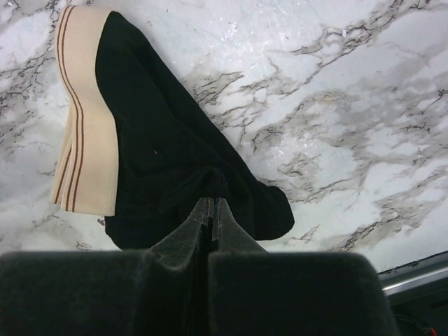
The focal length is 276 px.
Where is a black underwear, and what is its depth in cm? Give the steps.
Position in the image: (168, 154)
Endpoints: (73, 211), (196, 102)
Size in pixels = sqrt((196 - 73)^2 + (211 - 102)^2) = 164 px
True size ≈ 11.5 cm
Distance from the camera = focal length * true size / size in pixels = 276 * 11.5 / 164 = 19.4 cm
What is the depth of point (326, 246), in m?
0.24
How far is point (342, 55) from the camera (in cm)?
20.1
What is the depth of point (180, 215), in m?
0.20
